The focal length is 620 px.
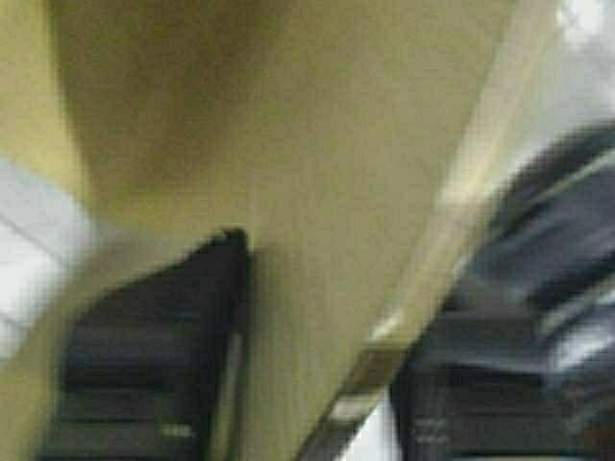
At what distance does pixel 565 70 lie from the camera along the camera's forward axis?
807 mm

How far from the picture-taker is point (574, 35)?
78.2 cm

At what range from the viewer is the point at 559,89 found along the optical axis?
822 mm

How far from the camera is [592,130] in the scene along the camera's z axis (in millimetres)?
846

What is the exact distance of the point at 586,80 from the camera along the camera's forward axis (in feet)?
2.662

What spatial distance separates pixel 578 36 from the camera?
78.3cm

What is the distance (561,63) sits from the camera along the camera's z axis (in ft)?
2.631
